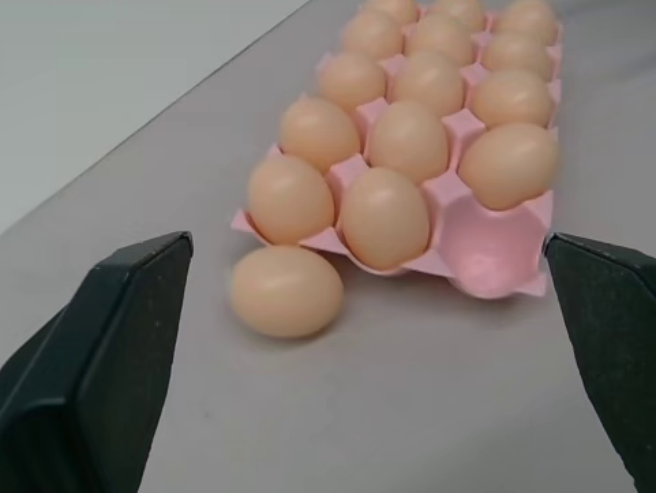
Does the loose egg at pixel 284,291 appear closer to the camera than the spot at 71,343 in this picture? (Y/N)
N.

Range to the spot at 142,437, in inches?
Roughly 3.0 inches.

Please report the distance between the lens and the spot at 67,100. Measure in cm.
Looks like 36.4 centimetres.

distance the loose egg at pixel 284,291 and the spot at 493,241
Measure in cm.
They're about 10.0 centimetres apart.

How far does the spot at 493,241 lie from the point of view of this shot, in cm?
It's roughly 24.5 centimetres from the lens.

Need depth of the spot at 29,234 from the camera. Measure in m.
Somewhere near 0.280 metres.

